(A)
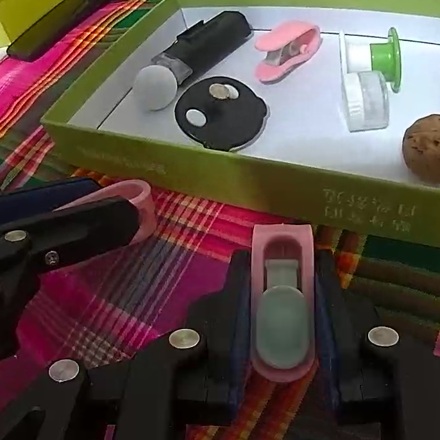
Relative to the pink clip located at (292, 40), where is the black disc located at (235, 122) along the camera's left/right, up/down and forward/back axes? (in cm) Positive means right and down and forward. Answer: (-2.9, 4.9, -2.5)
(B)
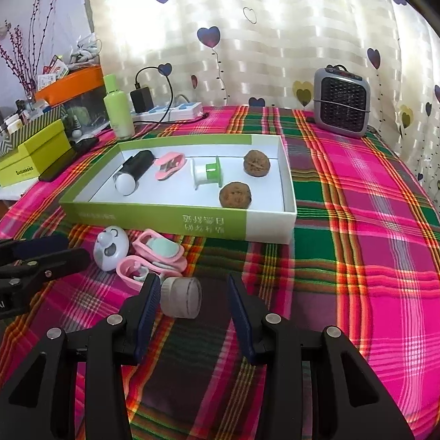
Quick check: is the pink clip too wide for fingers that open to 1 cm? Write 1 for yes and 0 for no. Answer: 1
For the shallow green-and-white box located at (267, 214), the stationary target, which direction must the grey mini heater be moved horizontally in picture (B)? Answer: left
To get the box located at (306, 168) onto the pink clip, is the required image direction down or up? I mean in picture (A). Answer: up
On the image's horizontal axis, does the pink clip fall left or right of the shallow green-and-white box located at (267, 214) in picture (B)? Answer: left
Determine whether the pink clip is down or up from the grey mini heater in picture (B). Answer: down
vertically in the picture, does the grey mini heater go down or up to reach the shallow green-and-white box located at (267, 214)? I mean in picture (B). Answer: down
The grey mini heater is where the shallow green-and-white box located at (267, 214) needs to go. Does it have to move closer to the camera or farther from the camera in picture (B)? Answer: farther
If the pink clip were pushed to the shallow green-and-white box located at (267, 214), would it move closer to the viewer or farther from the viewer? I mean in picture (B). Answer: closer
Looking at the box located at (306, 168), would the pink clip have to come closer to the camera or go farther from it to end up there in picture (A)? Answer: closer
